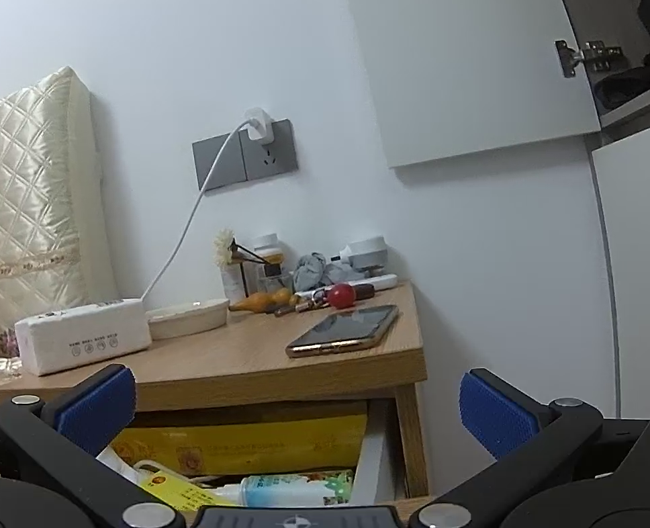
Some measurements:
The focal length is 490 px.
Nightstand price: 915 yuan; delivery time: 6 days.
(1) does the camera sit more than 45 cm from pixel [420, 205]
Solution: yes
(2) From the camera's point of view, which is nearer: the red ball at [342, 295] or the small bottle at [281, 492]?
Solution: That would be the small bottle.
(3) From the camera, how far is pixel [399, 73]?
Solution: 74.9 cm from the camera.
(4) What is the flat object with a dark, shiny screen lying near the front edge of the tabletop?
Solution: Phone
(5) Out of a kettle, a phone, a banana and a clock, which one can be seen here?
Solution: Phone
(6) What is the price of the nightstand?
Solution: 915 yuan
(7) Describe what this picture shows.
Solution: A robot gripper with blue pads faces a wooden bedside table holding a phone, a pack of tissues and assorted small items, with a charger plugged into the wall above and an open drawer below.
